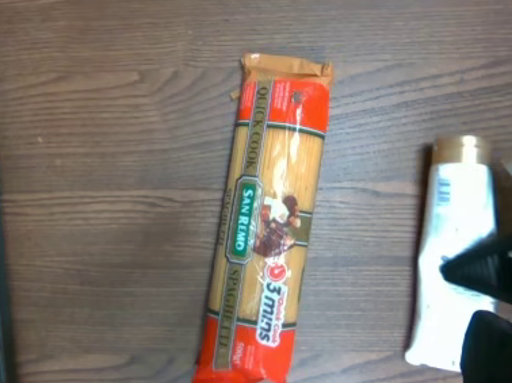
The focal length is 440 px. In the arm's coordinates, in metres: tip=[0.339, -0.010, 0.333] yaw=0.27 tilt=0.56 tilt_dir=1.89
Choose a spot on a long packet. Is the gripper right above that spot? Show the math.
Long packet: at (262, 251)
Where the gripper would land: (231, 250)
Error right in the picture ≈ 0.028 m
Error up in the picture ≈ 0.000 m
Picture right, in the arm's axes = (cos(yaw), sin(yaw)) = (cos(0.27), sin(0.27)) = (0.964, 0.267)
Picture up, in the arm's axes = (-sin(yaw), cos(yaw)) = (-0.267, 0.964)
Move = error right × picture right + error up × picture up = 0.028 × (0.964, 0.267) + 0.000 × (-0.267, 0.964) = (0.027, 0.007) m
Target = tip + move = (0.339, -0.010) + (0.027, 0.007) = (0.366, -0.003) m
Length of the move = √(0.027² + 0.007²) = 0.028 m
Lined up (within 0.02 m)? 0.028 ≥ 0.02, so no
